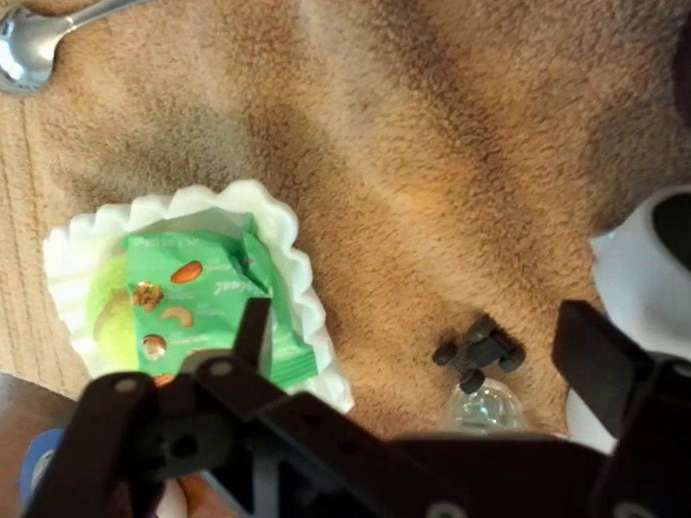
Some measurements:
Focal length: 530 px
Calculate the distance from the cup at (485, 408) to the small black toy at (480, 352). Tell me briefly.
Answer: About 2.8 centimetres.
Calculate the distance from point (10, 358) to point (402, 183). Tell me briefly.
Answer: About 31.7 centimetres.
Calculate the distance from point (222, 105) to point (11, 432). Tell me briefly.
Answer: About 35.0 centimetres.
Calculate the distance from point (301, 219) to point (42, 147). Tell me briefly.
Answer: About 15.1 centimetres.
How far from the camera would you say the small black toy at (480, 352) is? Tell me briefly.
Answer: Its depth is about 24.6 centimetres.
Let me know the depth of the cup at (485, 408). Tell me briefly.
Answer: 25.1 centimetres.
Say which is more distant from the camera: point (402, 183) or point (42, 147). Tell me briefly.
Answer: Point (42, 147) lies farther out.
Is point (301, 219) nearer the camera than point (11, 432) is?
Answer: yep
